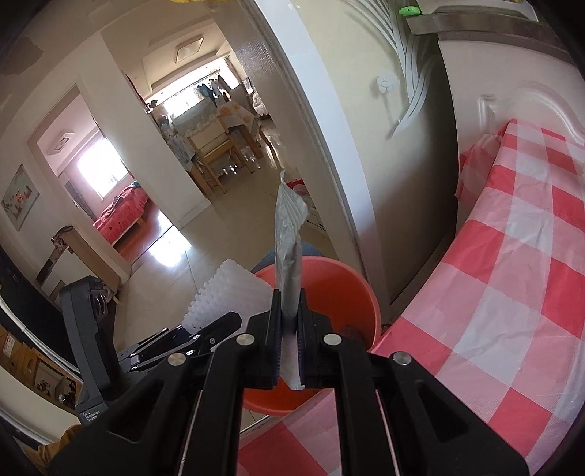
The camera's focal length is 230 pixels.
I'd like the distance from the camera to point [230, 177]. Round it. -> Looks like 96 inches.
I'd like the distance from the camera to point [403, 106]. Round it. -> Looks like 14 inches.
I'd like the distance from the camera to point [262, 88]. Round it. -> Looks like 14 inches.
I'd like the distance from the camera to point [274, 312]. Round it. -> Looks like 4 inches.
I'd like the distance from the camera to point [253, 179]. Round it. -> Looks like 82 inches.
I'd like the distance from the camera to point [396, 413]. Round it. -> Looks like 2 inches.
